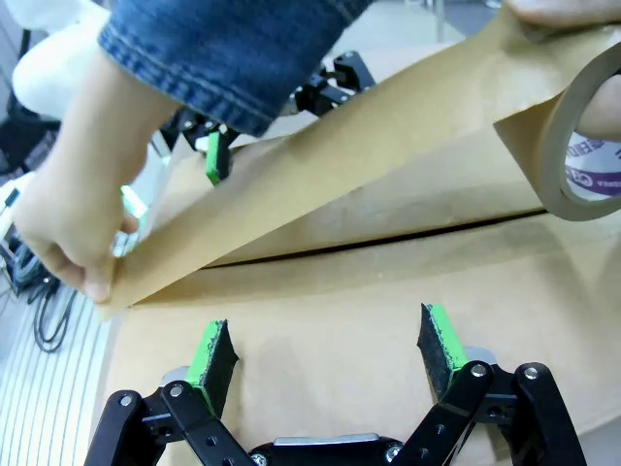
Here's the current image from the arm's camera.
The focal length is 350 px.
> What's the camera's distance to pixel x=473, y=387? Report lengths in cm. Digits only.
8.5
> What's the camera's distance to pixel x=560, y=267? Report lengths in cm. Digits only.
14.2
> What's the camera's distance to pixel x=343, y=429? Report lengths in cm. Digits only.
12.2
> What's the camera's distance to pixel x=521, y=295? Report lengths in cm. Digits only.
13.9
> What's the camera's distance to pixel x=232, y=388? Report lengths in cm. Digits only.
14.3
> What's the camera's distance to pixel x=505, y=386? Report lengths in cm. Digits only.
8.7
